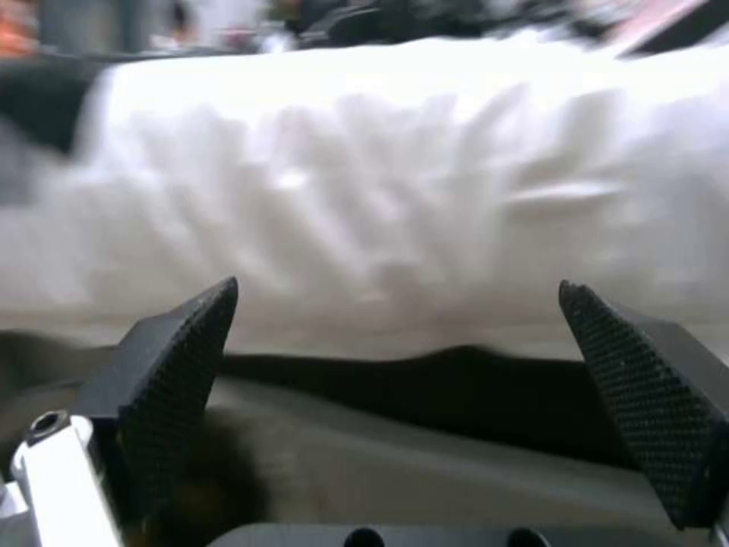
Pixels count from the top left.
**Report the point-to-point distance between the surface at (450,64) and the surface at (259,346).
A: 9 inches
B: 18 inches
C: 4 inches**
A: 9 inches

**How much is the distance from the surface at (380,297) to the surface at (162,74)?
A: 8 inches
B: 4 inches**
A: 8 inches

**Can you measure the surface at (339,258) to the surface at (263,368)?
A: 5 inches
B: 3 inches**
A: 5 inches

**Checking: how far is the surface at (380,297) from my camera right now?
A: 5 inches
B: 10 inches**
B: 10 inches

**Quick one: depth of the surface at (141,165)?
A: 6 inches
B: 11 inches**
B: 11 inches

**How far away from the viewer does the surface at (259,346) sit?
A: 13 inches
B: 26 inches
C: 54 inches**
A: 13 inches

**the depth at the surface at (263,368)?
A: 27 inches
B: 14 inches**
B: 14 inches

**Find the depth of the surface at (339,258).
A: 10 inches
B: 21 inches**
A: 10 inches

